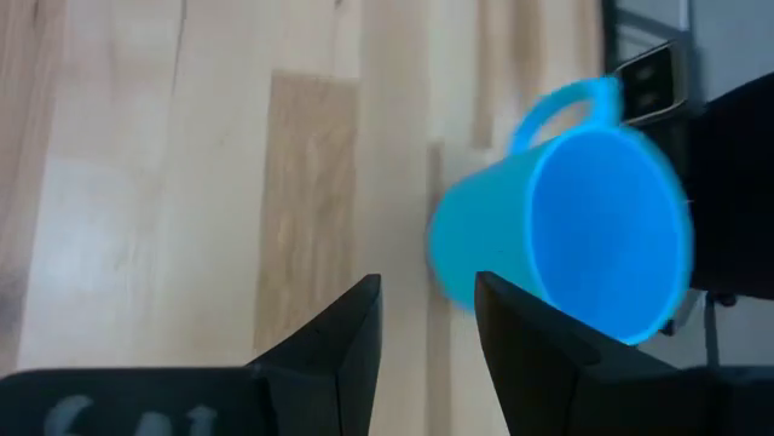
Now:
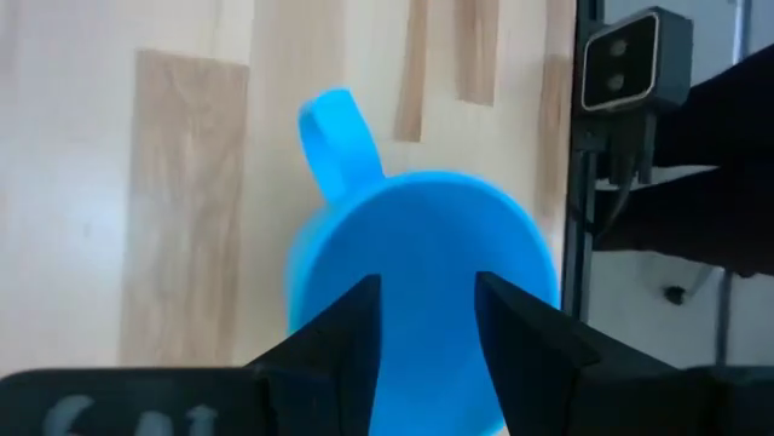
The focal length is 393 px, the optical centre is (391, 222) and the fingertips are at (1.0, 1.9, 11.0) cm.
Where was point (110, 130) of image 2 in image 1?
[249, 137]
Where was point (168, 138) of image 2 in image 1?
[295, 145]
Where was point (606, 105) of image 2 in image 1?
[640, 119]
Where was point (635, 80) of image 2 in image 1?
[663, 97]
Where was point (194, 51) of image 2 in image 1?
[316, 71]
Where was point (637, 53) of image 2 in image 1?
[661, 77]
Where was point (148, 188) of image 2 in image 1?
[278, 185]
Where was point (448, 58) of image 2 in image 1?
[509, 84]
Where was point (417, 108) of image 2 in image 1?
[488, 123]
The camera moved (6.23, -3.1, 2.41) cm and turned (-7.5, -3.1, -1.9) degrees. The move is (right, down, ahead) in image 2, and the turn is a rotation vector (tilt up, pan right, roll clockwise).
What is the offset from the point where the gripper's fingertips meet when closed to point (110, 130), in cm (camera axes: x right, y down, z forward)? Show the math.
Match in image 1: (249, 137)
Lens distortion: small
With the camera's turn undone = (249, 137) rotated by (7.5, 3.1, 1.9) degrees = (271, 79)
Parallax in x = 271 - 110 = 161 px
Pixels from centre = 271 - 391 = -120 px
Depth = (focal length * move right - pixels from centre * move ahead) / parallax = (393 * 6.23 - (-120) * 2.41) / 161 = (2448.39 - (-289.2)) / 161 = 2737.59 / 161 = 17.0 cm
Right of the camera = (x - centre x) * depth / focal length = (110 - 391) * 17.0 / 393 = -12.2 cm
Down from the camera = (y - centre y) * depth / focal length = (130 - 222) * 17.0 / 393 = -4.0 cm
Offset = (right, down, depth) - fingertips = (-12.2, -4.0, 17.0) - (1.0, 1.9, 11.0) = (-13.2, -5.9, 6.0) cm
Would closing now pinch that exact spot? no
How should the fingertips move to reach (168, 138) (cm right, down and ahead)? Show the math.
Match in image 1: (295, 145)
Lens distortion: small
With the camera's turn undone = (295, 145) rotated by (7.5, 3.1, 1.9) degrees = (318, 88)
Parallax in x = 318 - 168 = 150 px
Pixels from centre = 318 - 391 = -73 px
Depth = (focal length * move right - pixels from centre * move ahead) / parallax = (393 * 6.23 - (-73) * 2.41) / 150 = (2448.39 - (-175.93)) / 150 = 2624.32 / 150 = 17.5 cm
Right of the camera = (x - centre x) * depth / focal length = (168 - 391) * 17.5 / 393 = -9.9 cm
Down from the camera = (y - centre y) * depth / focal length = (138 - 222) * 17.5 / 393 = -3.7 cm
Offset = (right, down, depth) - fingertips = (-9.9, -3.7, 17.5) - (1.0, 1.9, 11.0) = (-10.9, -5.6, 6.5) cm
Would closing now pinch that exact spot? no
